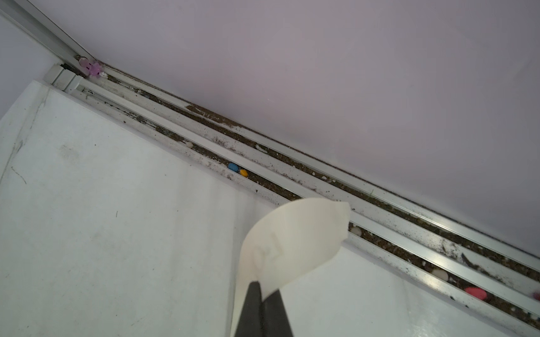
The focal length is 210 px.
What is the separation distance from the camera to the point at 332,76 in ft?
0.428

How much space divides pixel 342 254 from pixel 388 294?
0.132 ft

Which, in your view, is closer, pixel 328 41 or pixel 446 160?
pixel 328 41

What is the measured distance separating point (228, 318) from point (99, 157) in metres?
0.213

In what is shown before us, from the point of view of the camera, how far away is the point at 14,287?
20.2 cm

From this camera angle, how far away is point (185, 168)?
216 mm

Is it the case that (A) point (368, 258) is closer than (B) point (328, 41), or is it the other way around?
(B) point (328, 41)

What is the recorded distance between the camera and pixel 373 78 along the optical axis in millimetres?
118

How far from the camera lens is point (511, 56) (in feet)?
0.269

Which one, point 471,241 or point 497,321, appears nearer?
point 497,321

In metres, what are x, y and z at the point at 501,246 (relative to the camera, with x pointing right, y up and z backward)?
(0.209, -0.066, -0.201)

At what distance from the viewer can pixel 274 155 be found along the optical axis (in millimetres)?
259

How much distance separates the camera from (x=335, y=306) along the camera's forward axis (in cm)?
16.5

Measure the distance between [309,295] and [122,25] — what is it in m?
0.279

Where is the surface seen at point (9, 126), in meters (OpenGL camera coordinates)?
(-0.344, 0.052, -0.265)

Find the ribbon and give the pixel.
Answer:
(292, 246)

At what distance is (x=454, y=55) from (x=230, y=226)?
6.99 inches

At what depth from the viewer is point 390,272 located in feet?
0.549
